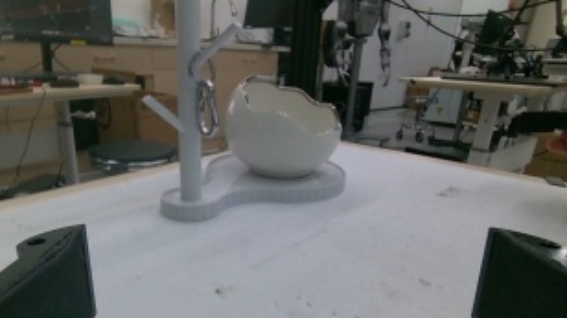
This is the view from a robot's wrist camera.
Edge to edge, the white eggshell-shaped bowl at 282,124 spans 4.6 inches.
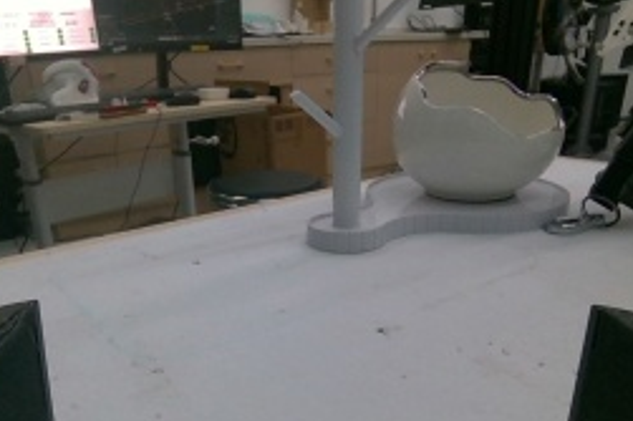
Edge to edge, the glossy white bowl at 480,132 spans 4.8 inches.
